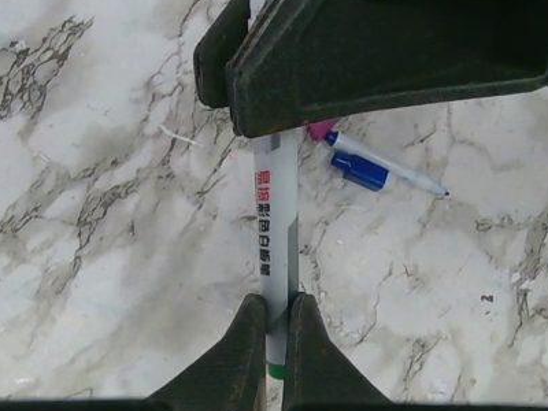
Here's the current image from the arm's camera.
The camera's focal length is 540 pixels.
Q: Suppose an object were set at the exact midpoint of the white pen seen at 274,206 and the blue cap seen at 377,173. Would it show up right of the white pen seen at 274,206 in the image?
A: yes
Q: Which side of the frame, right or left, would you cut away to lose the white pen seen at 274,206 while keeping the blue cap seen at 377,173?
A: left
Q: Suppose someone insists the white pen seen at 274,206 is not farther from the camera than the blue cap seen at 377,173. Are they wrong or right?
A: right
Q: Would the blue cap seen at 377,173 need a longer hook than the white pen seen at 274,206 to pull it in to the camera?
A: yes
